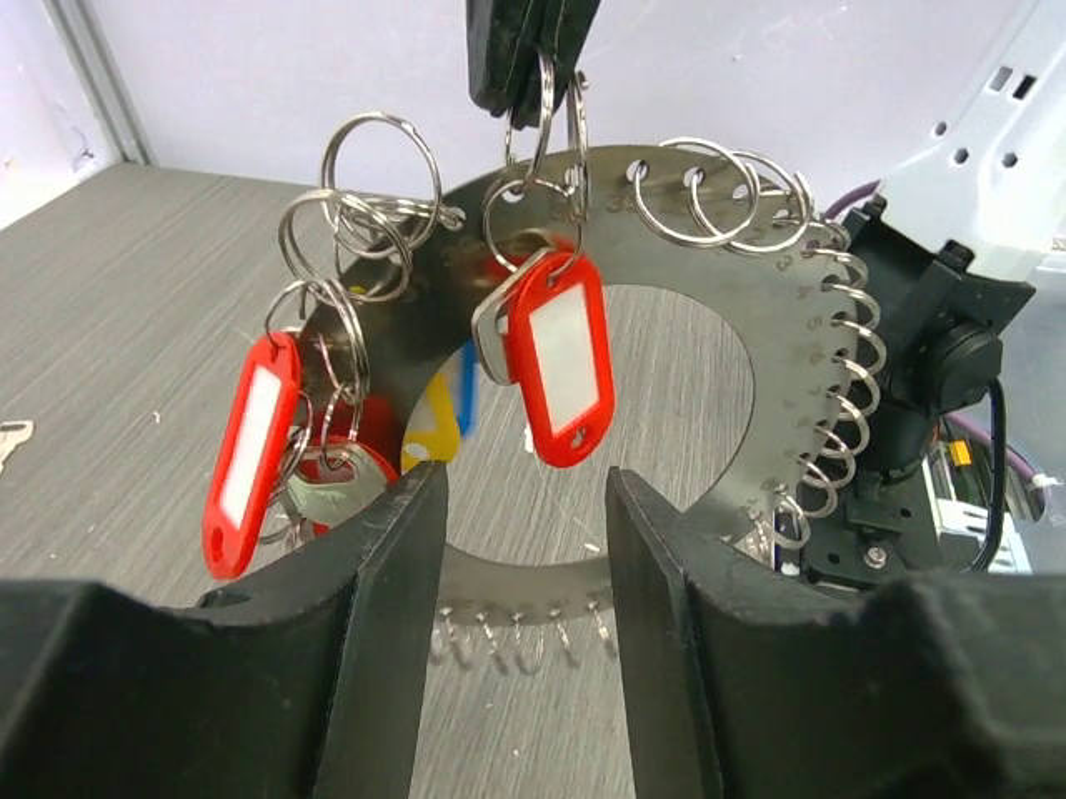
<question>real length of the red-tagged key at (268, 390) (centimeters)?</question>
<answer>4.9 centimeters.</answer>
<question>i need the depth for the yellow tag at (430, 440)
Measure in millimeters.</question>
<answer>I'd say 141 millimeters.</answer>
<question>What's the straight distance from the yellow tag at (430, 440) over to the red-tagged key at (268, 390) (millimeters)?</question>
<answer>Looks like 35 millimeters.</answer>
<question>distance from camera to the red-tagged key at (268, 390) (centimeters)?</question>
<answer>I'd say 12.1 centimeters.</answer>
